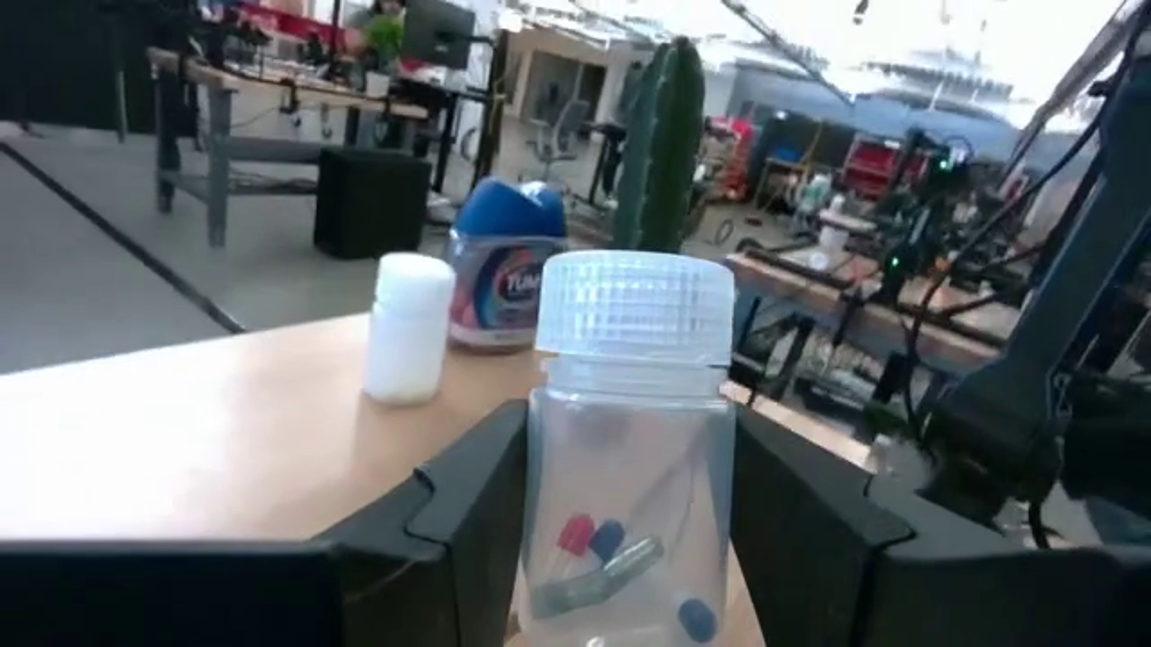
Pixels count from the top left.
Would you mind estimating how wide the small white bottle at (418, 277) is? Maybe 1.3 inches.
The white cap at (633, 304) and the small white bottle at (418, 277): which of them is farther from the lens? My answer is the small white bottle.
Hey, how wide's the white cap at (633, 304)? Approximately 0.7 inches.
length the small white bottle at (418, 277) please It comes to about 2.5 inches.
